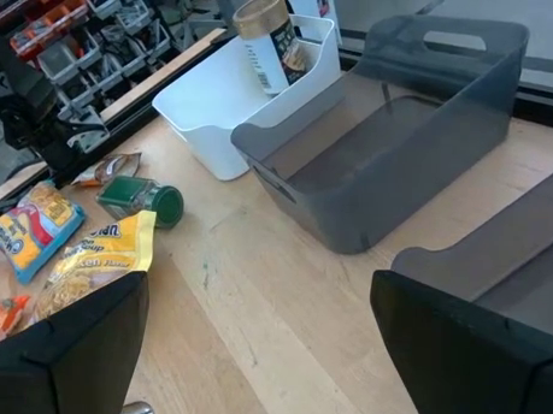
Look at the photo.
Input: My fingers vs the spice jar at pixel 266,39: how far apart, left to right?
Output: 40 mm to the right
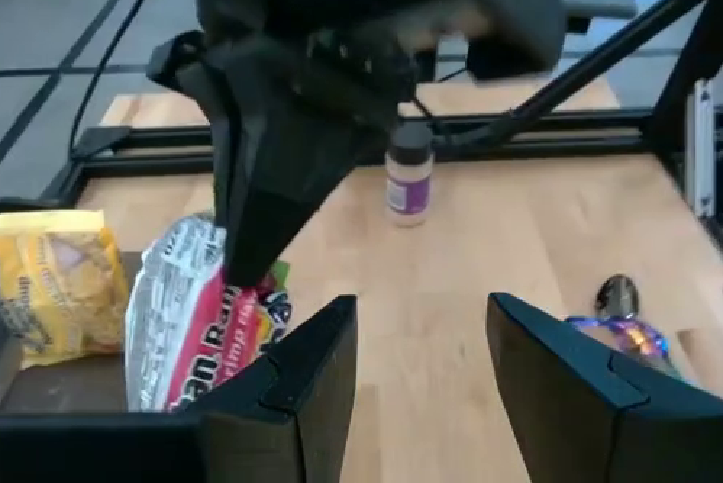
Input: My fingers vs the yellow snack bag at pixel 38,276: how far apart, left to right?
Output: 278 mm to the left
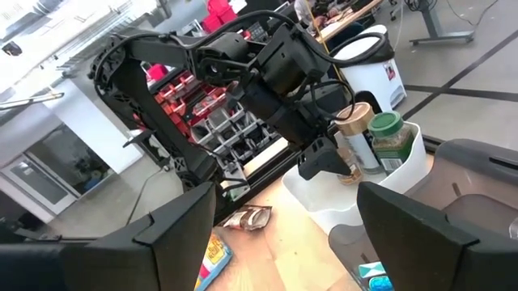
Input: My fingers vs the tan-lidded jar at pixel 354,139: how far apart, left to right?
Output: 137 mm to the right
